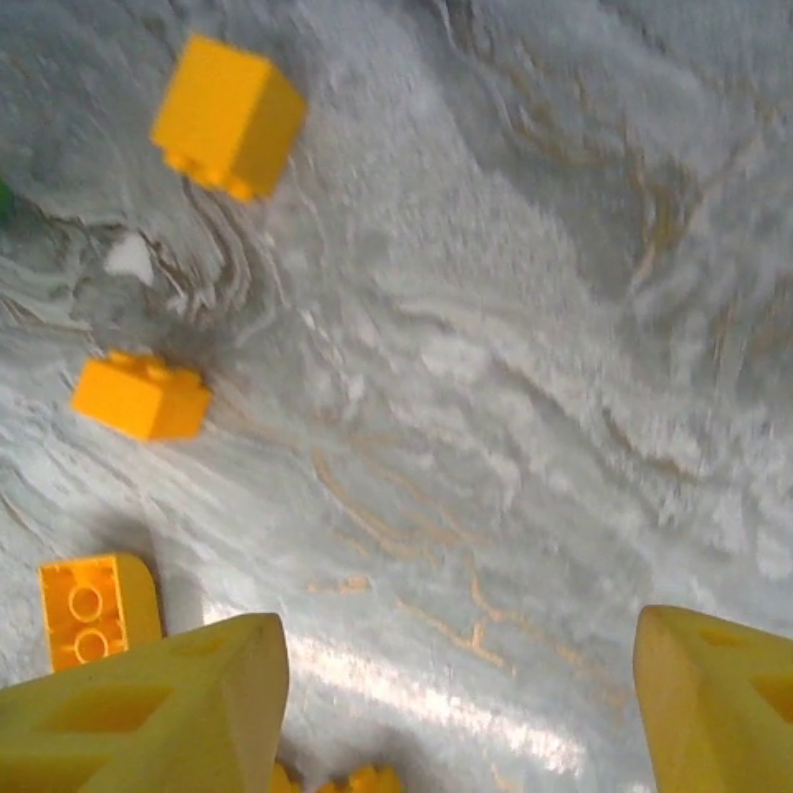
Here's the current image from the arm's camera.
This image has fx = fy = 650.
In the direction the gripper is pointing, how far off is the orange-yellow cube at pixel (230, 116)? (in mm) Something like 159 millimetres.
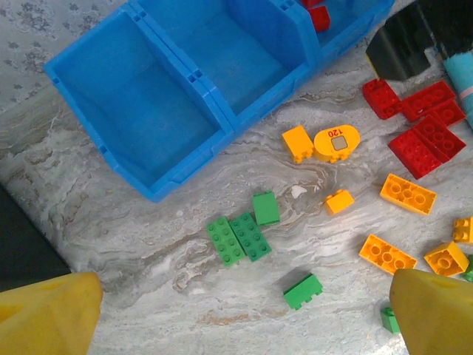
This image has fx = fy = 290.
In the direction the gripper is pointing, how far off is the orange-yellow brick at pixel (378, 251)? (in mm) Something like 230 millimetres.
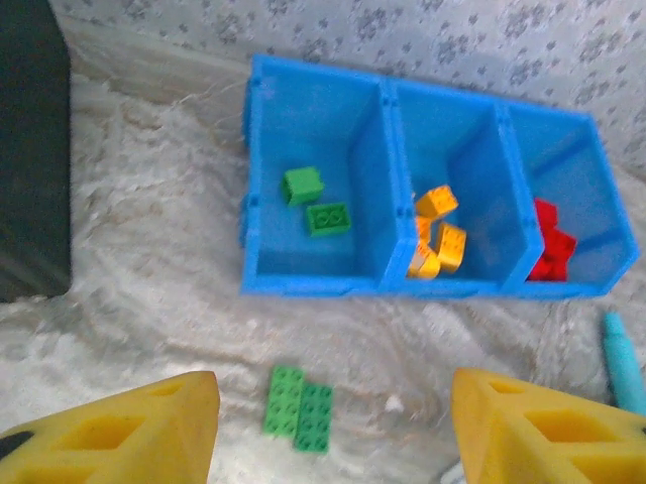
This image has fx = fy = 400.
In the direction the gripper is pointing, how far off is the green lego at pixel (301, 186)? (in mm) Something like 375 millimetres.
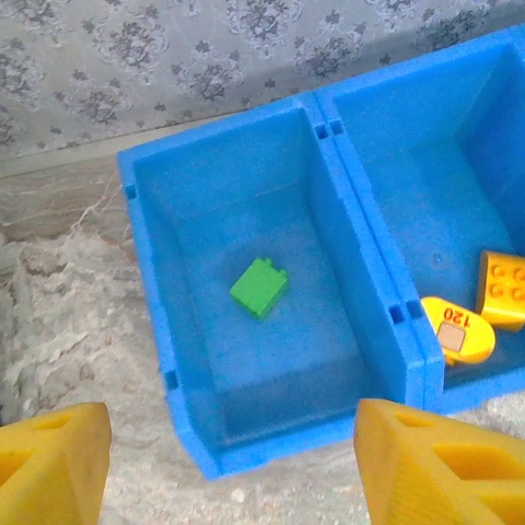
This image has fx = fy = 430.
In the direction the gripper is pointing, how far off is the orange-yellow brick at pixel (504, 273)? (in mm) Something like 235 millimetres.
